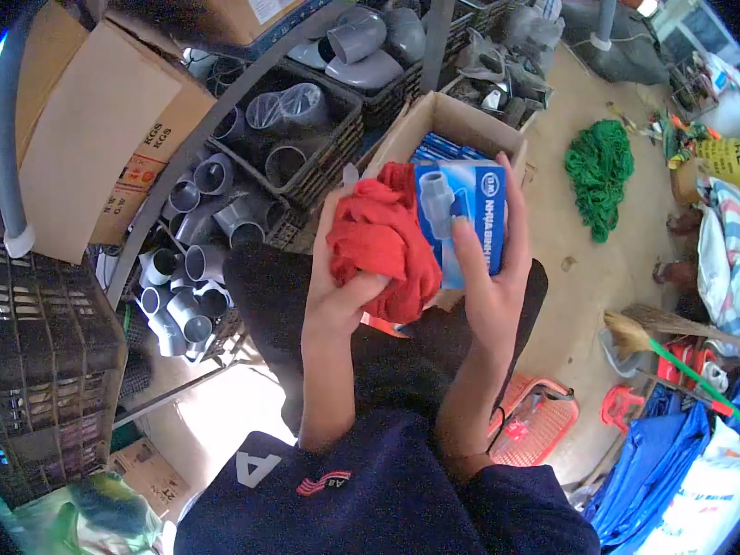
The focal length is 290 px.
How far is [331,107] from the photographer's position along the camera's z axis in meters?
0.70

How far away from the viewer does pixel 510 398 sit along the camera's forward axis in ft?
2.66

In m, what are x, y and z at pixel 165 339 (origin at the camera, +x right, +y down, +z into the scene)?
(-0.632, 0.188, 0.699)

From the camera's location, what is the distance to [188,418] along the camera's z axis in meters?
1.12

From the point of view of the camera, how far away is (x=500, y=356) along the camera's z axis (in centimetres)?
23.2

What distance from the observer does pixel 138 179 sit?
230mm

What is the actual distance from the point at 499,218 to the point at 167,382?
5.347 ft

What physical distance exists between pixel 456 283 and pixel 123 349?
1.55 metres

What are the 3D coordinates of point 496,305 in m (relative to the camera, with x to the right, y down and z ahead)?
(0.099, 0.022, 0.207)

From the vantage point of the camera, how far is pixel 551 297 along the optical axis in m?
1.04

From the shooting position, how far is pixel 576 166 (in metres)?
0.94

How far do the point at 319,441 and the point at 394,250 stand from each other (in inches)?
9.37

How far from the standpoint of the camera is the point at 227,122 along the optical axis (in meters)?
0.72

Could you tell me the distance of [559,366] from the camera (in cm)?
100.6

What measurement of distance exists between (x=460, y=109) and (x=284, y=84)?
0.53 metres

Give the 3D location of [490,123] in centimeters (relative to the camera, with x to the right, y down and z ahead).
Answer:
(28.7, -36.7, 56.5)
